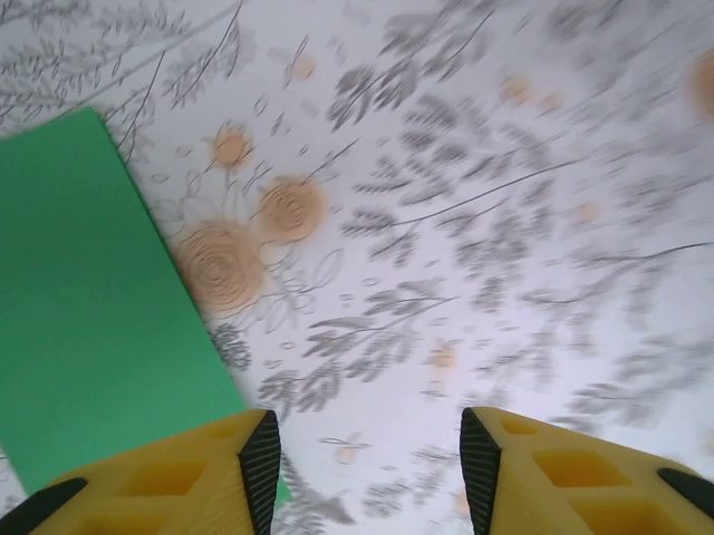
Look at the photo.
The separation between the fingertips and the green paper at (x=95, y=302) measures 0.153 metres.
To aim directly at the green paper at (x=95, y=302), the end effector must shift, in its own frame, down.
